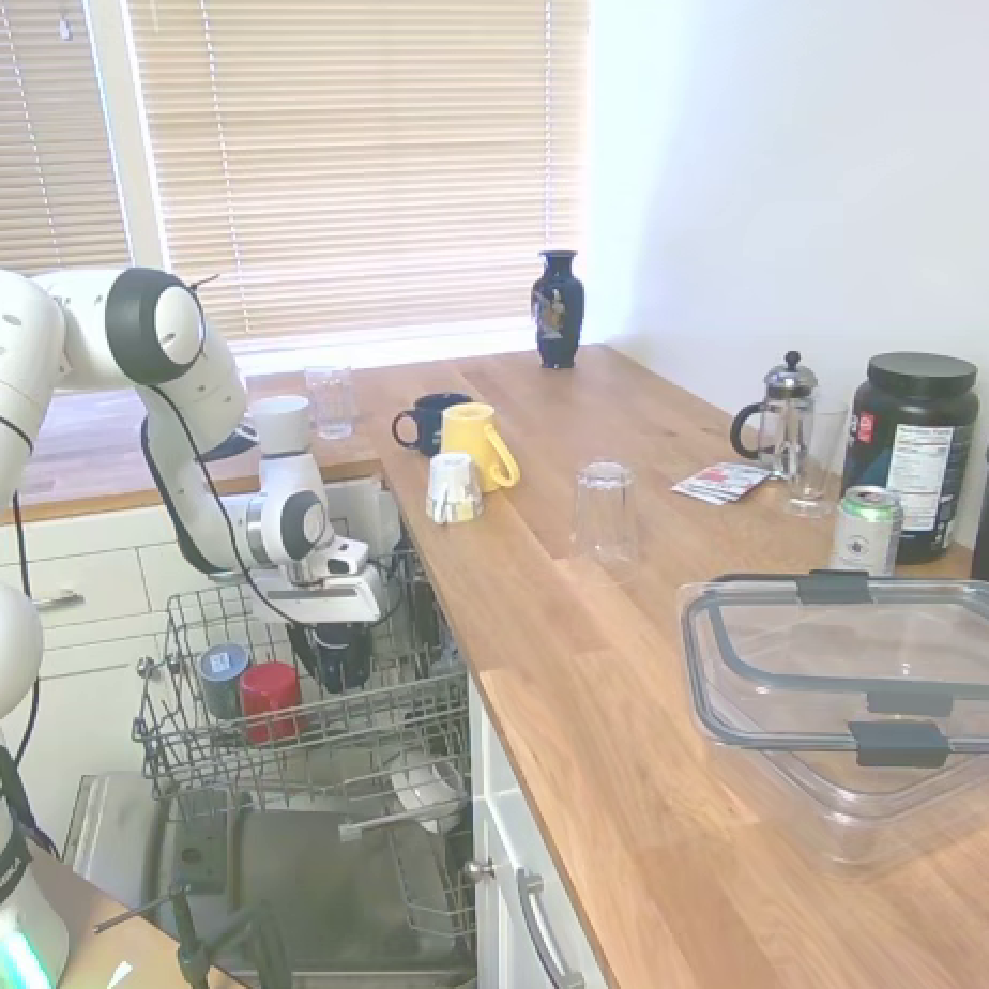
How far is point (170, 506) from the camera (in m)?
1.019
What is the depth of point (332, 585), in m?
1.181
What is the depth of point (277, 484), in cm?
107.8
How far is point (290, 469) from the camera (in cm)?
110.6
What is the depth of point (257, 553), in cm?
105.4
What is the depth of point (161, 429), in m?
0.913
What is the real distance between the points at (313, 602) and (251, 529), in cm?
19.8
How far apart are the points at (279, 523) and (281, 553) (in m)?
0.041
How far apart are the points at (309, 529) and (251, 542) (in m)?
0.074
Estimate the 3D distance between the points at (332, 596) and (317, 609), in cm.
3.4
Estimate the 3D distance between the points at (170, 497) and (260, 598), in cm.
26.7
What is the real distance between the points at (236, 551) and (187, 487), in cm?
10.5
